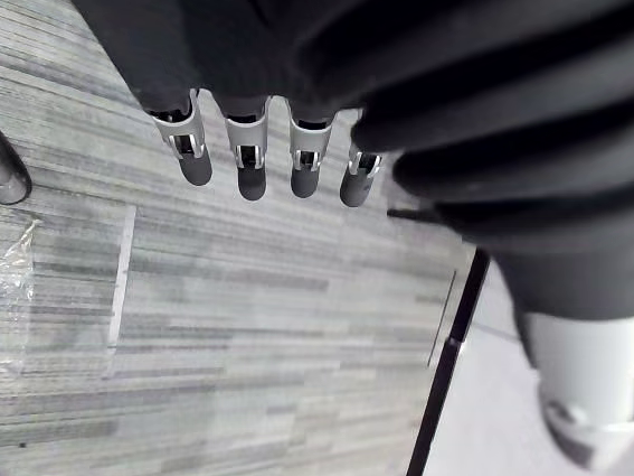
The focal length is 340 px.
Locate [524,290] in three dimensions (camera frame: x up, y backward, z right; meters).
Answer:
(-0.014, -0.092, 0.056)

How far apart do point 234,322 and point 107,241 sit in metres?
0.284

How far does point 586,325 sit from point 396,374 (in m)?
1.012

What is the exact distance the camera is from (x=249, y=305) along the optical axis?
0.721m

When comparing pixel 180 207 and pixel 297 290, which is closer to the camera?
pixel 180 207

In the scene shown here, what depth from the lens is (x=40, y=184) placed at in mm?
514

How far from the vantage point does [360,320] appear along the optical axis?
0.900 meters

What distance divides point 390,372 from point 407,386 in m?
0.104

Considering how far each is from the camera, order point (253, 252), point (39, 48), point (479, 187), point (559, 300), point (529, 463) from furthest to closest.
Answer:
point (529, 463) > point (253, 252) > point (39, 48) > point (559, 300) > point (479, 187)

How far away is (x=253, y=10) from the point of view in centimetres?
5.9

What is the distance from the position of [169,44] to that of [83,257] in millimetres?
604

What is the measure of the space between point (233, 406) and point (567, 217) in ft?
2.641

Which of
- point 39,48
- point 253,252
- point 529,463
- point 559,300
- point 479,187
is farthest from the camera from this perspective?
point 529,463

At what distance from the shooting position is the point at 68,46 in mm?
514

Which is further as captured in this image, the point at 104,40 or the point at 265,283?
the point at 265,283

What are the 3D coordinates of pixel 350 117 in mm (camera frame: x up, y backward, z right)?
(279, -789, 76)

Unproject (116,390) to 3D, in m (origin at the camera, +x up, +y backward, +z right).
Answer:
(-0.277, -0.606, -0.365)

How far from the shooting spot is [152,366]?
634mm

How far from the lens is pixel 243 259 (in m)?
0.699

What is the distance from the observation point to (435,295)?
105.6cm

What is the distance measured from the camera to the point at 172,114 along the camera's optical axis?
4.43 inches

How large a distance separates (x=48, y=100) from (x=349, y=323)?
749 millimetres

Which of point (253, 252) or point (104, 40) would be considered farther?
point (253, 252)
